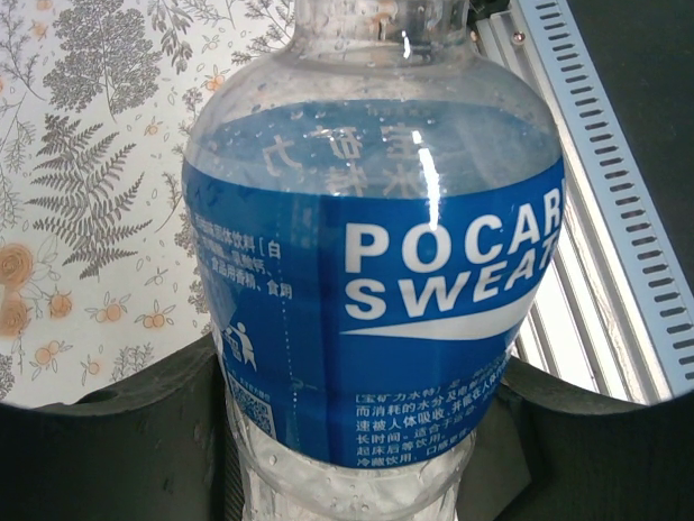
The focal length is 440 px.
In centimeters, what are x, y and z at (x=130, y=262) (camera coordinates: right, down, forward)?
(-17.1, 0.1, 34.4)

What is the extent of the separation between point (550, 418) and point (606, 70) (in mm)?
399

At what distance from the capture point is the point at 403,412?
2.43 inches

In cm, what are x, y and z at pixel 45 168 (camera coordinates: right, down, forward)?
(-25.6, -7.8, 36.8)

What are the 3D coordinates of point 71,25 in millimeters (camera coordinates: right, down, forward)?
(-256, -219, 402)

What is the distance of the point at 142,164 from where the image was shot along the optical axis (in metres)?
0.36

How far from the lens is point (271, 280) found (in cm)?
5.5

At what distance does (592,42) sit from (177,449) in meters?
0.44

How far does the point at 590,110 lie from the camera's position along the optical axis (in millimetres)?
357

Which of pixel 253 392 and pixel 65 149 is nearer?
pixel 253 392

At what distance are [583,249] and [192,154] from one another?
0.33 m

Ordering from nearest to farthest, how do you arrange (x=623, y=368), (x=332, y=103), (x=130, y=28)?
(x=332, y=103)
(x=623, y=368)
(x=130, y=28)

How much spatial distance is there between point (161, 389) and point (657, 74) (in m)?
0.44

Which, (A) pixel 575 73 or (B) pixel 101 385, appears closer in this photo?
(B) pixel 101 385

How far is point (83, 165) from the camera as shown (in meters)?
0.37

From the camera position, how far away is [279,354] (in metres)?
0.06

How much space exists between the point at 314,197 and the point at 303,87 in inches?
0.79

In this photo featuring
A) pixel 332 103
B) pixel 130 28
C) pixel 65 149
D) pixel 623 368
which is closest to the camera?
pixel 332 103

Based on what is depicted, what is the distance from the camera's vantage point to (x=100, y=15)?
40.3 cm

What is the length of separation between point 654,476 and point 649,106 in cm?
40.5

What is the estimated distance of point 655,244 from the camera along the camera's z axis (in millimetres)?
329

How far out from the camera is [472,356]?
2.42 inches

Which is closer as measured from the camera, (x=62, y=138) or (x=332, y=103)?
(x=332, y=103)
